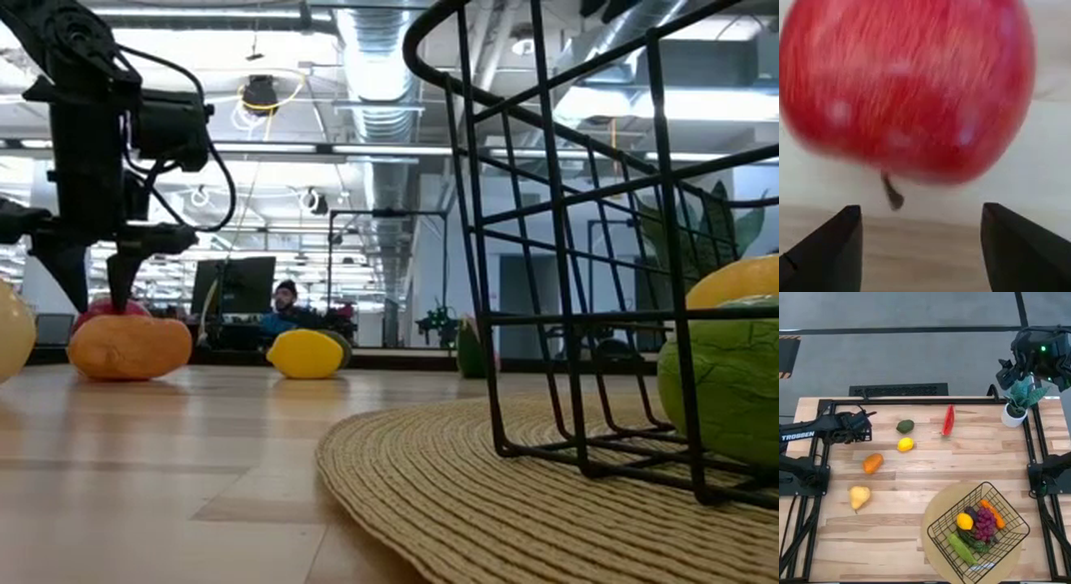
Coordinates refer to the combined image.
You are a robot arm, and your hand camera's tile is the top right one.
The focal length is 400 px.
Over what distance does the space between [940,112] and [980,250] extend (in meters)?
0.088

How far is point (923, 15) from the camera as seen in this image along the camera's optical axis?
0.098 m

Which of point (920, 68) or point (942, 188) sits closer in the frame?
point (920, 68)

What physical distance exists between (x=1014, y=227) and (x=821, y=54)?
6.3 centimetres

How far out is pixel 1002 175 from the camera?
0.171 metres

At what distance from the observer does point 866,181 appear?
16.9 centimetres

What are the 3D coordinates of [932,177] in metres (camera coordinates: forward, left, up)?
(0.114, -0.002, -0.009)

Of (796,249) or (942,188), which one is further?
(942,188)

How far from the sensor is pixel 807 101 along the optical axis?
103 mm

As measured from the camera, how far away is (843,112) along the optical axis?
0.329 ft

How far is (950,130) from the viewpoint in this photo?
10.3cm

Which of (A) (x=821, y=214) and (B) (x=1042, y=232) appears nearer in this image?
(B) (x=1042, y=232)

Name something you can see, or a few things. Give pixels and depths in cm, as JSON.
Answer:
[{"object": "red apple", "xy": [906, 58], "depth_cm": 9.8}]

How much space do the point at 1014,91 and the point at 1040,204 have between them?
0.252 ft

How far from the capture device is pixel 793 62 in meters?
0.104

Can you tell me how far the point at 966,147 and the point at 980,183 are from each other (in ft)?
0.217

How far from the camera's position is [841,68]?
9.9cm

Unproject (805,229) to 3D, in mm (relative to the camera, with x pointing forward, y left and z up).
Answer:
(166, 52, -36)
